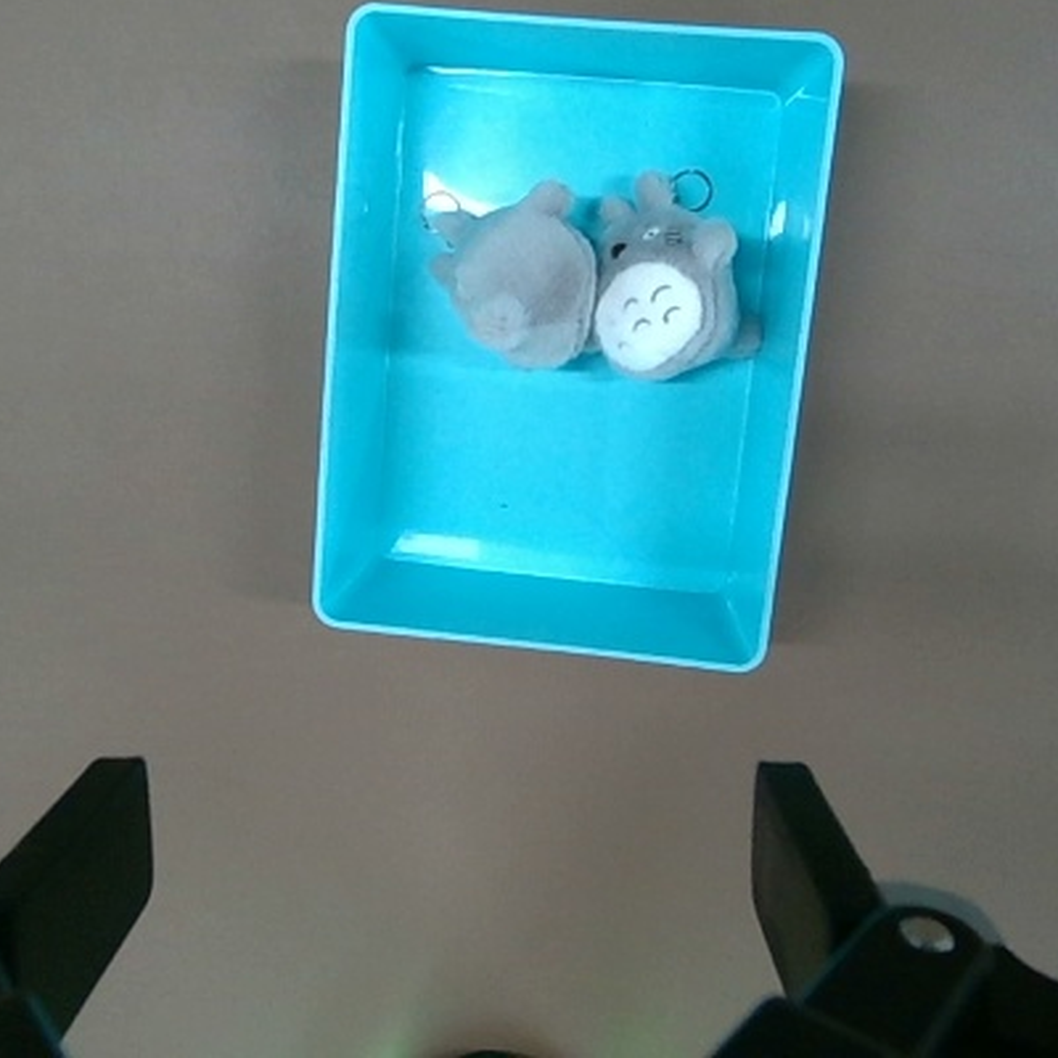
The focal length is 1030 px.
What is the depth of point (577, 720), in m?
0.653
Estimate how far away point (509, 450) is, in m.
0.630
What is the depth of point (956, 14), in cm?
57.1
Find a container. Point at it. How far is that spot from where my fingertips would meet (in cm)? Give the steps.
Where the fingertips would meet: at (451, 822), depth ≈ 16.4 cm
Container: at (564, 493), depth ≈ 63.1 cm
Forward = object depth − fingertip depth = 63.1 − 16.4 = 46.7 cm
Right of the fingertips ≈ 4.0 cm
Down from the fingertips ≈ -2.6 cm
Straight-line distance = √(forward² + right² + down²) = √(46.7² + 4.0² + (-2.6)²) = 46.9 cm
